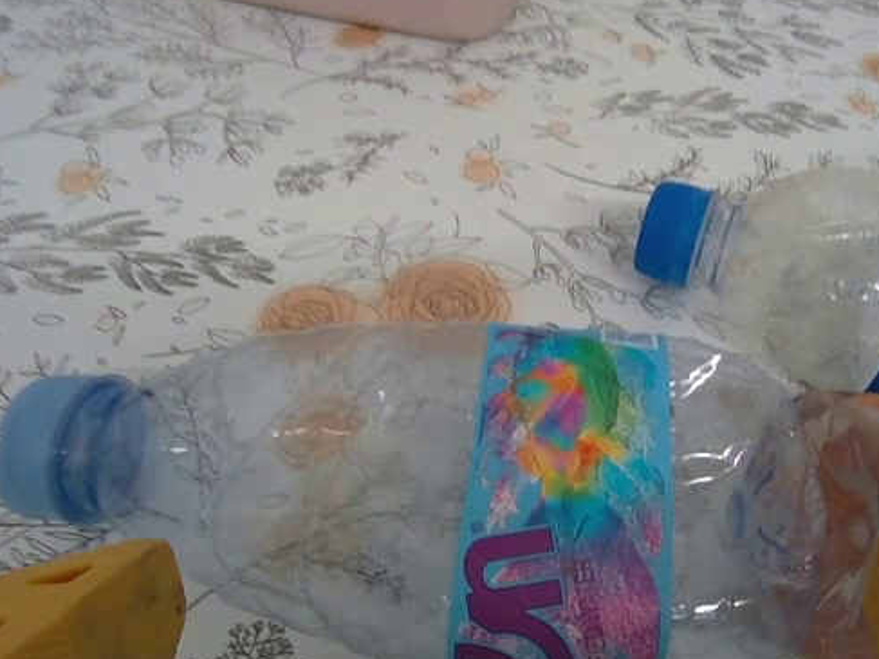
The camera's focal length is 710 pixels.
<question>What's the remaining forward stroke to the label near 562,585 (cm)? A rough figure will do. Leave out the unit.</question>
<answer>2</answer>
